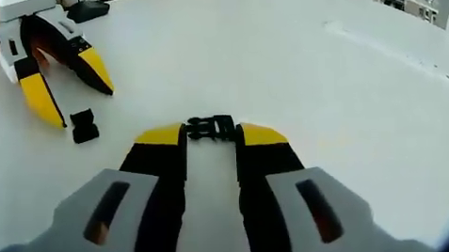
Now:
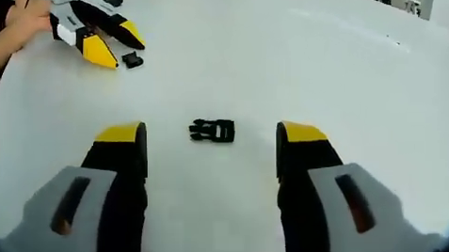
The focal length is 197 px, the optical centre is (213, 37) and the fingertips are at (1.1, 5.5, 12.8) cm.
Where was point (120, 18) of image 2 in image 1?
[82, 41]
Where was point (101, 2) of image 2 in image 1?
[61, 18]
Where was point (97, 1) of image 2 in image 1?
[56, 16]
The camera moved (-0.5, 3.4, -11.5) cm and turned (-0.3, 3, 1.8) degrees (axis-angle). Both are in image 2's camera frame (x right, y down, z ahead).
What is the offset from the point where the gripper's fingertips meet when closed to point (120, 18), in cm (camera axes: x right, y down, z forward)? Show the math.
Same point in image 1: (82, 41)
Lens distortion: too large to triangulate
Depth ≈ 25.8 cm
Right of the camera ≈ -13.3 cm
Down from the camera ≈ -2.8 cm
From the fingertips = (right, down, depth) - fingertips = (-13.3, -2.8, 25.8) - (1.1, 5.5, 12.8) = (-14.4, -8.3, 13.0) cm
Between the fingers? no
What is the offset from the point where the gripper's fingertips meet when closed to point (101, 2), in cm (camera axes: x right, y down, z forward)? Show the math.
Same point in image 1: (61, 18)
Lens distortion: too large to triangulate
Depth ≈ 26.9 cm
Right of the camera ≈ -17.5 cm
Down from the camera ≈ -5.5 cm
From the fingertips = (right, down, depth) - fingertips = (-17.5, -5.5, 26.9) - (1.1, 5.5, 12.8) = (-18.6, -11.0, 14.1) cm
Between the fingers? no
